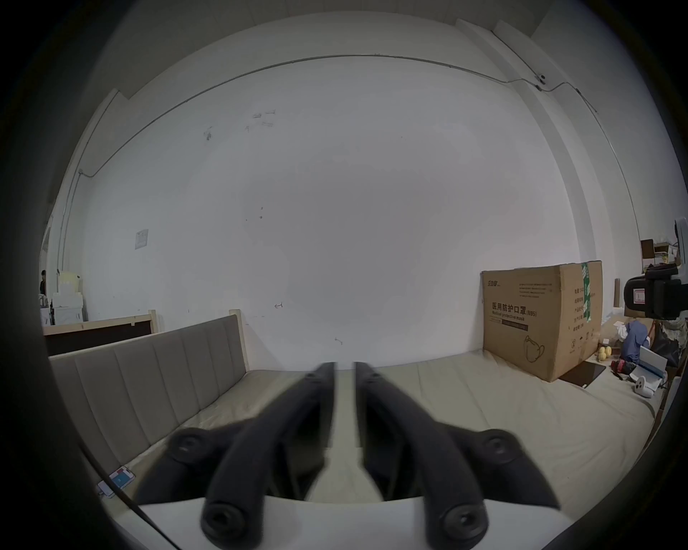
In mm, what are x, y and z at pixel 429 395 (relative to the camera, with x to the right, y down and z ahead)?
(348, 493, 698)

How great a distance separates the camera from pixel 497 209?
1104 mm

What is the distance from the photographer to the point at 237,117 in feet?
3.952

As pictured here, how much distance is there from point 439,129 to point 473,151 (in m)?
0.299

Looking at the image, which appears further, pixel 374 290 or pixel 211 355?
pixel 374 290

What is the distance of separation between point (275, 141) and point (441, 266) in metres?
1.381

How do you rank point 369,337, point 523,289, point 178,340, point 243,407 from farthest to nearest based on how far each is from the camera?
point 369,337 > point 523,289 > point 243,407 > point 178,340

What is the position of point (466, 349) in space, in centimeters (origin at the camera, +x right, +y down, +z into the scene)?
(76.9, 46.7, 108.5)

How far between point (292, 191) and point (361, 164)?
463mm

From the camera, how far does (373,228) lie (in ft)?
3.712

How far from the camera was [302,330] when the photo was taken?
112.5cm

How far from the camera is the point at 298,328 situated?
3.693 ft

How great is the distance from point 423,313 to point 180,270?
1.674 m

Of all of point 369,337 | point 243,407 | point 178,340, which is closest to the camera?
point 178,340

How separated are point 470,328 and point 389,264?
666 millimetres

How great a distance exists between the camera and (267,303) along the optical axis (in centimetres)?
113.7

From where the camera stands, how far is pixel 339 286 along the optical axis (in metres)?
1.126

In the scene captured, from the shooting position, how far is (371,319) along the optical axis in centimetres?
111.4

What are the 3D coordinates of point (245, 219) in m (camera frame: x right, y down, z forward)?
(-0.627, -0.356, 1.161)

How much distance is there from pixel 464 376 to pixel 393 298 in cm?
57.0

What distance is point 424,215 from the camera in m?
1.124

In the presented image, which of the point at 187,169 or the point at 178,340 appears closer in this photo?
the point at 178,340

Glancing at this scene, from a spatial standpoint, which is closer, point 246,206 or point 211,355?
point 211,355
